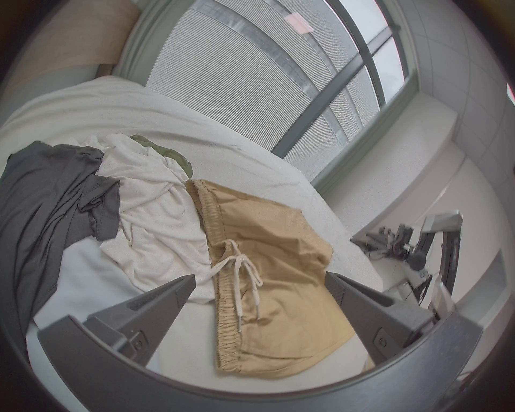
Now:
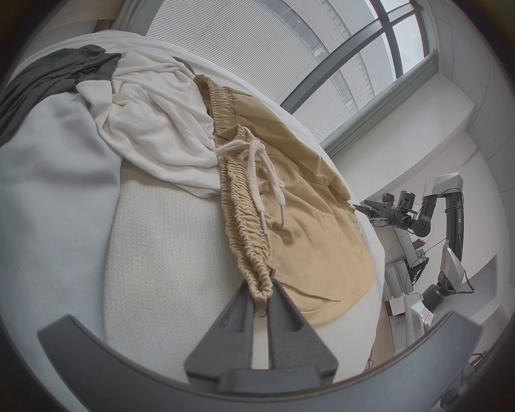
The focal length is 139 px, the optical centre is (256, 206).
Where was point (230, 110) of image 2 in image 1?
[219, 222]
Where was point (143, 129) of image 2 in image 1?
[159, 274]
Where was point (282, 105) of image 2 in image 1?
[275, 147]
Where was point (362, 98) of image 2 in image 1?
[351, 131]
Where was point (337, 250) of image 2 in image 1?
[314, 313]
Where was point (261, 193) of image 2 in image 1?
[244, 294]
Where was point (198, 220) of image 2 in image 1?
[203, 320]
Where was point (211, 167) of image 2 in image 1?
[207, 280]
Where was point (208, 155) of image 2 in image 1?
[204, 273]
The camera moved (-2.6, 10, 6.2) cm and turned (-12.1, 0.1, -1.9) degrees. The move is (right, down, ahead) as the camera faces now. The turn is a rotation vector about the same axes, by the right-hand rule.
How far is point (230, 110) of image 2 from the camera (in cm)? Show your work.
Same point in image 1: (219, 222)
Lens distortion: too large to triangulate
Estimated depth ≈ 15.3 cm
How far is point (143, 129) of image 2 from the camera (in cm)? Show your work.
Same point in image 1: (159, 274)
Lens distortion: too large to triangulate
Estimated depth ≈ 7.6 cm
